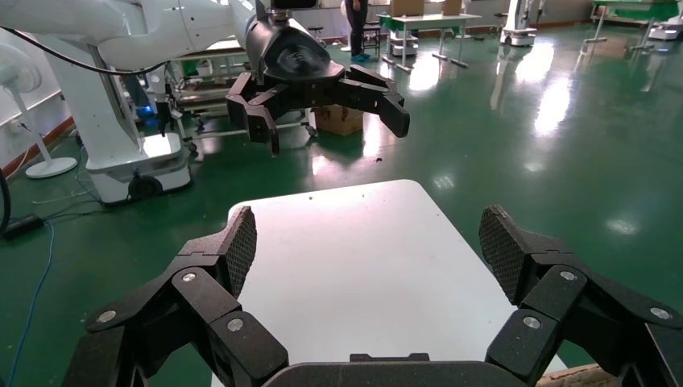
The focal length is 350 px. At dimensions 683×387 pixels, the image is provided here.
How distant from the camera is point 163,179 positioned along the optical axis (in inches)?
57.90

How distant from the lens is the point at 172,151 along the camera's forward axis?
4.603 feet

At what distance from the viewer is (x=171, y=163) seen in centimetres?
144.7

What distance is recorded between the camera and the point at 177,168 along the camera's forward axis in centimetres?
147.1
